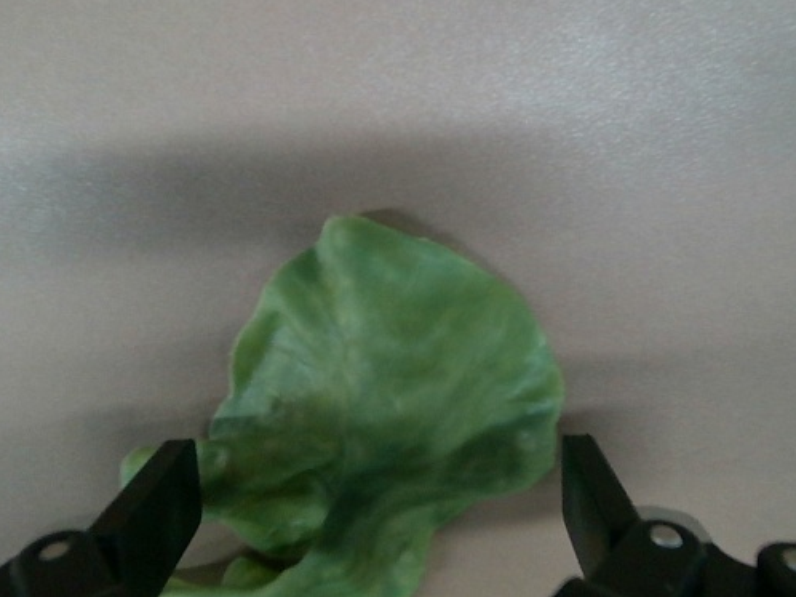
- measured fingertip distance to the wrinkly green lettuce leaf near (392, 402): 20 millimeters
